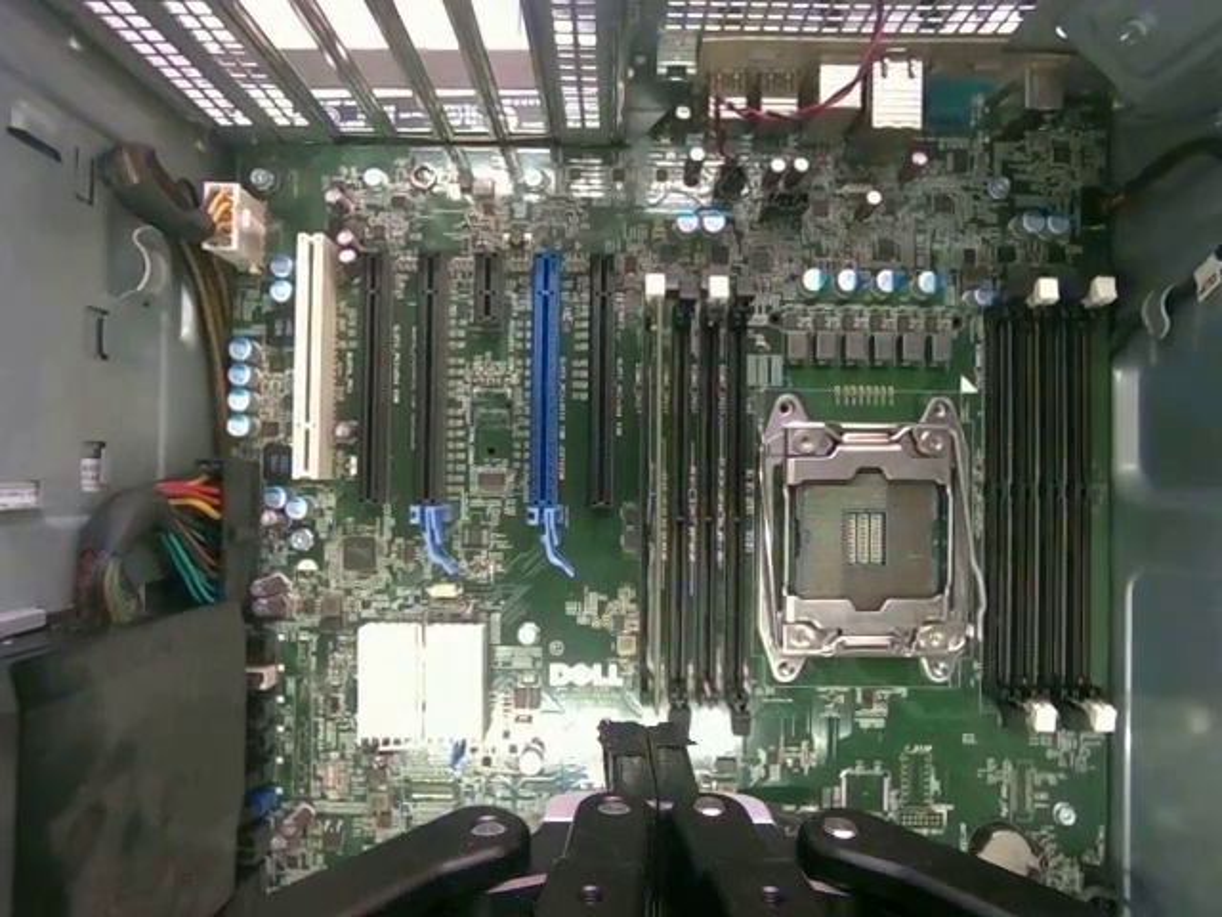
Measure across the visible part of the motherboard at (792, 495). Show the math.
Actual span ≈ 30.5 cm
Edge pixels: (265, 494), (1105, 497)
Span in the image = √((1105 - 265)² + (497 - 494)²) = 840 px
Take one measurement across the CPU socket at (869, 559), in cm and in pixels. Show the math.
Actual span ≈ 8.3 cm
Edge pixels: (869, 425), (869, 656)
Span in the image = 656 - 425 = 231 px
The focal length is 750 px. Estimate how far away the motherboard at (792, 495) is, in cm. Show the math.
Depth = focal length × actual span / span in the image = 750 × 30.5 / 840 = 27.2 cm
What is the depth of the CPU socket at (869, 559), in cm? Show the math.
Depth = focal length × actual span / span in the image = 750 × 8.3 / 231 = 26.9 cm
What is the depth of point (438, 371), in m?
0.268
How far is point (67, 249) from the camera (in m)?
0.204
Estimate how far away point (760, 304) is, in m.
0.274
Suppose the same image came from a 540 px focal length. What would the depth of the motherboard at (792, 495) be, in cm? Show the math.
Depth = focal length × actual span / span in the image = 540 × 30.5 / 840 = 19.6 cm
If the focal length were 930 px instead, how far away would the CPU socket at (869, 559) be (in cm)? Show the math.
Depth = focal length × actual span / span in the image = 930 × 8.3 / 231 = 33.4 cm
